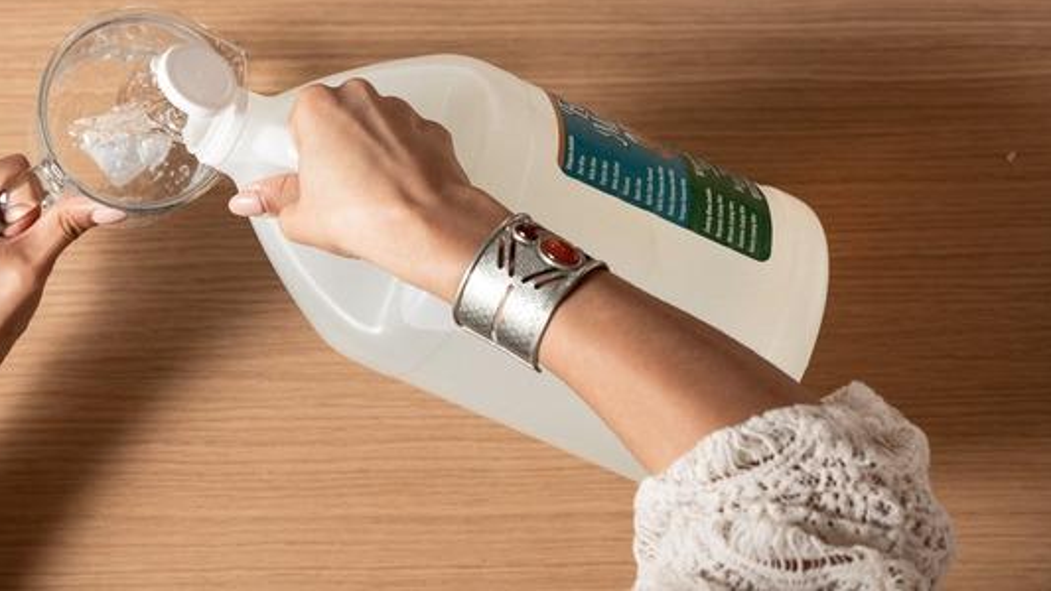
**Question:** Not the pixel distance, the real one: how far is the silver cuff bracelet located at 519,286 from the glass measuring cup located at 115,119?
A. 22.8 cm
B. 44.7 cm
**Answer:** A

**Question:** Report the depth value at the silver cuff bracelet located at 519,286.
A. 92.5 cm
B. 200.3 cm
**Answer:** A

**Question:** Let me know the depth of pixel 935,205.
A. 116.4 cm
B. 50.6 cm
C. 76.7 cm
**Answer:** A

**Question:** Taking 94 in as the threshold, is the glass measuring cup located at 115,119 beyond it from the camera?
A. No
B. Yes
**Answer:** A

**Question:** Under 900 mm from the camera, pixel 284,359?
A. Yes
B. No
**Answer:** B

